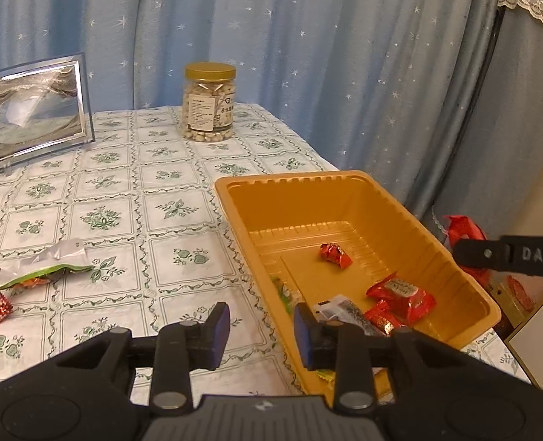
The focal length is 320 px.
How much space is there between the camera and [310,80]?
3.094 ft

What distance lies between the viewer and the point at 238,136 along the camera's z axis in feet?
2.026

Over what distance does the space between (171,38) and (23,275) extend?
0.695 m

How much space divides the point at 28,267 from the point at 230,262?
221 millimetres

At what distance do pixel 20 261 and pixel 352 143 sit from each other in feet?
3.325

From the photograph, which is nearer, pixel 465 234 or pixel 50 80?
pixel 465 234

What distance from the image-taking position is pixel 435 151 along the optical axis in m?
1.235

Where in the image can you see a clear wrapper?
(59, 255)

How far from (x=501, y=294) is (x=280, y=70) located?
1310 mm

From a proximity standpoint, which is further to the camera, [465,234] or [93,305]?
[93,305]

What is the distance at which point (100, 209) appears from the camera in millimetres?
375

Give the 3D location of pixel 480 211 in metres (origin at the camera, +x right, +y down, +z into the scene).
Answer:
(0.858, -0.046, 1.103)

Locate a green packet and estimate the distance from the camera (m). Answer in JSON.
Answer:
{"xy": [43, 275], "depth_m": 0.254}

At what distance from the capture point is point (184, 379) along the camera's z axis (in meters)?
0.066

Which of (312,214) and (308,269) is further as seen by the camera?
(312,214)

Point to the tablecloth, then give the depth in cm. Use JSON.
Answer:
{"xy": [122, 217], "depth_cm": 37.1}

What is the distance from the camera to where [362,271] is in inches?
14.40

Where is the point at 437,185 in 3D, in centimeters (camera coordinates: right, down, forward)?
(74.1, -16.1, 128.7)

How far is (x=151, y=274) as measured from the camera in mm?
311

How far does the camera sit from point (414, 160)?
1.249m
